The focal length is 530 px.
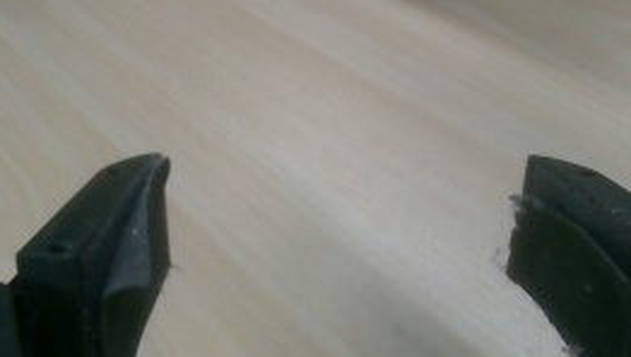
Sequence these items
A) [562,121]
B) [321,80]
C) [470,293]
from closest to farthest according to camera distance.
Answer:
[470,293], [562,121], [321,80]

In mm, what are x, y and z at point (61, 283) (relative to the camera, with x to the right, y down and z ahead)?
(-32, 13, 64)

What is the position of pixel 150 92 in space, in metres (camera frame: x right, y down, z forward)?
(-0.068, -0.035, 0.209)

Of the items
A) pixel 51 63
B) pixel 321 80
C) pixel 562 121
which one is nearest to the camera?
pixel 562 121

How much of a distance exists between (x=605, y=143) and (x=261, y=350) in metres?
0.119

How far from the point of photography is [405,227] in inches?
6.30

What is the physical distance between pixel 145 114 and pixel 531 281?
0.516ft

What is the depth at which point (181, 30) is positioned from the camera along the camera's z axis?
0.225 metres

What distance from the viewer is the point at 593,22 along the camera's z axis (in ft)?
0.606

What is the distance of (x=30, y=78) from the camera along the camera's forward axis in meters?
0.229

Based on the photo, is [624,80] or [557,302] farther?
[624,80]

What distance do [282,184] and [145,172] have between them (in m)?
0.089

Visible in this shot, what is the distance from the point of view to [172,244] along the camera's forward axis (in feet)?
0.562

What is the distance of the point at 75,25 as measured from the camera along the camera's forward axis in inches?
9.54

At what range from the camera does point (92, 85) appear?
8.61 inches

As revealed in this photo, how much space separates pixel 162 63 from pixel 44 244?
6.45 inches

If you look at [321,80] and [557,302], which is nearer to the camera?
[557,302]

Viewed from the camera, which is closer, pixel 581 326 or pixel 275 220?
pixel 581 326

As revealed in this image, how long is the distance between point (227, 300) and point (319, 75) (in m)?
0.089

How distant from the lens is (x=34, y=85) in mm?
226

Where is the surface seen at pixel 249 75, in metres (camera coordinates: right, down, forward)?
(-0.026, -0.040, 0.203)

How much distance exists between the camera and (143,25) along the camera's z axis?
232 mm

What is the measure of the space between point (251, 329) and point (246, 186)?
4.8cm
